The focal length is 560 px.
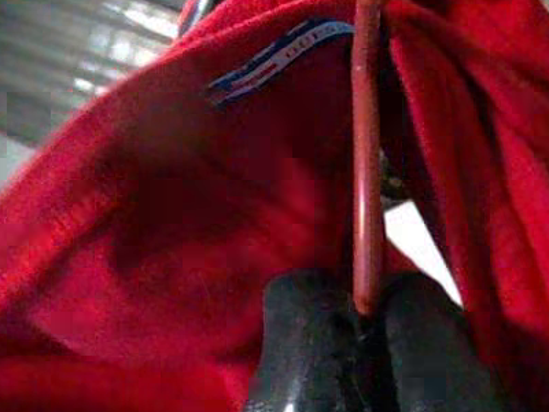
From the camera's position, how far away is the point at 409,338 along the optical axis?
0.230ft

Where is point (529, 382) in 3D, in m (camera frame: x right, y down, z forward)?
(0.039, 0.027, 0.081)

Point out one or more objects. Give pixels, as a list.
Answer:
- red hanger (372, 80)

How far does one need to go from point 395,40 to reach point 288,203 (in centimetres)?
3.6

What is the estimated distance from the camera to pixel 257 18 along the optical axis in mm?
97

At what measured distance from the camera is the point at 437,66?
95 mm

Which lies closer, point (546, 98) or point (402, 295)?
point (402, 295)

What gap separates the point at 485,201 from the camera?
0.092 meters

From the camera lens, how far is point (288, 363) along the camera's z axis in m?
0.063

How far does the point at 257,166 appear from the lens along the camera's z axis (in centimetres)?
10.7

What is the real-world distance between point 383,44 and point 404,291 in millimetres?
42

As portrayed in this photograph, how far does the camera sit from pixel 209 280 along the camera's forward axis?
107 millimetres

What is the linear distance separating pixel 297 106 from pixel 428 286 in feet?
0.136

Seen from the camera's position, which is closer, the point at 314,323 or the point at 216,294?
the point at 314,323

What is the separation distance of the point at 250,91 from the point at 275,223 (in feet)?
0.083

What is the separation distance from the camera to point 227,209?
0.349 feet

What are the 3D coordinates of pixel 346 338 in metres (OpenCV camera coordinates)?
(0.009, 0.017, 0.068)

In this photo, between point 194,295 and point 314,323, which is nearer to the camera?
point 314,323
